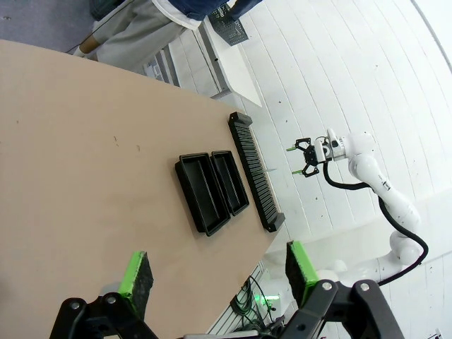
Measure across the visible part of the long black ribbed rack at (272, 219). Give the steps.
Physical size: about 47.9 cm
Opposite edges: (236, 112), (276, 229)
Apparent size = sqrt((276 - 236)^2 + (229 - 112)^2) = 124 px
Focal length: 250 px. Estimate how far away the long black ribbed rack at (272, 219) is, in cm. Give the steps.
Depth = focal length * physical size / apparent size = 250 * 47.9 / 124 = 96.6 cm
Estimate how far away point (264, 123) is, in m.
2.135
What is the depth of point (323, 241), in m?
2.018
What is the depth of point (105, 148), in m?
0.399
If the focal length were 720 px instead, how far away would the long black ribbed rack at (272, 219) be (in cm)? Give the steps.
Depth = focal length * physical size / apparent size = 720 * 47.9 / 124 = 278.1 cm
